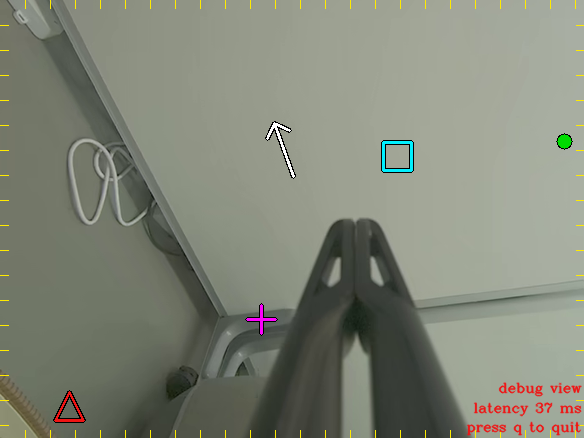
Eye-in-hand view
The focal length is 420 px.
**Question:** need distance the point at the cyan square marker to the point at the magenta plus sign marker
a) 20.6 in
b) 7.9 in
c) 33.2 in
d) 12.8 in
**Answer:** a

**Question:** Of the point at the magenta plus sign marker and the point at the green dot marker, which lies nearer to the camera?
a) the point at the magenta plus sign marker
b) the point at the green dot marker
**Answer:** b

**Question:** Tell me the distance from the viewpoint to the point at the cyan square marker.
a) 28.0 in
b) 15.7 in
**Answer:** a

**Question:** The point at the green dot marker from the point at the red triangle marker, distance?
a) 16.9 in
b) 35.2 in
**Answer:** b

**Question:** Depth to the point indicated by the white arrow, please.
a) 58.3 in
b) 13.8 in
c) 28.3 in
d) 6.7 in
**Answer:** c

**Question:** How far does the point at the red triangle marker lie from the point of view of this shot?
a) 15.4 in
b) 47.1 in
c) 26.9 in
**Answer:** c

